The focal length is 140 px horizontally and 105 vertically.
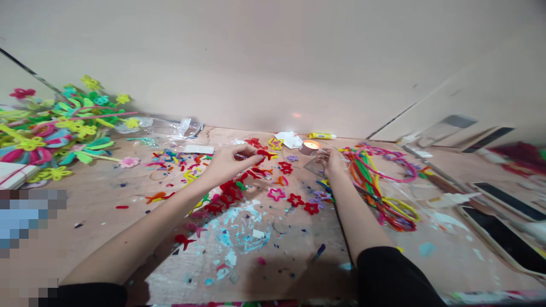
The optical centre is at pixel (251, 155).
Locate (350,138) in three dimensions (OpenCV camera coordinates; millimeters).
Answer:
(455, -102, 625)

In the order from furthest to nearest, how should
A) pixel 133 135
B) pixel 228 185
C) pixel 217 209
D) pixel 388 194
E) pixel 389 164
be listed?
1. pixel 389 164
2. pixel 133 135
3. pixel 388 194
4. pixel 228 185
5. pixel 217 209

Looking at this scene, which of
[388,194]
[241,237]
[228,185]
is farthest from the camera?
[388,194]

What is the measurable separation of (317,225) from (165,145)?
0.500 meters

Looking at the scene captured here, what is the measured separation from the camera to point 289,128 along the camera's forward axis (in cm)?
59.4

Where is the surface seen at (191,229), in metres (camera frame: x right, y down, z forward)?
(-0.117, 0.192, 0.267)

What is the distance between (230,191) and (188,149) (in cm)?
22.9

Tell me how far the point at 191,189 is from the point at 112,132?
0.488m

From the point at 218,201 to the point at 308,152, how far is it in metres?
0.364

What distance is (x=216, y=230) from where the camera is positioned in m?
0.271

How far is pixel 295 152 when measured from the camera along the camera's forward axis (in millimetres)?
500

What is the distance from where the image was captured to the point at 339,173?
0.356 metres

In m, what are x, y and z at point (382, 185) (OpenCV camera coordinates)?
(0.395, 0.122, 0.412)

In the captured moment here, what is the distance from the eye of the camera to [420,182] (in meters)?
0.450

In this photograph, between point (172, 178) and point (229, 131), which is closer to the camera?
point (172, 178)

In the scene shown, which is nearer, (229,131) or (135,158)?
(135,158)

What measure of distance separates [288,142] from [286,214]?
1.069 feet

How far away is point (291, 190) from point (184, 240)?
0.888ft

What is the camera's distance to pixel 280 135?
0.549 metres

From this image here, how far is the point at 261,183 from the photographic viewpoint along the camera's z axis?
0.370m

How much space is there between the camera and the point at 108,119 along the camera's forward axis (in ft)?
1.467

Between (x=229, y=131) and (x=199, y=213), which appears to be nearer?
(x=199, y=213)

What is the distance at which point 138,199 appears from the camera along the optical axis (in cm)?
30.6
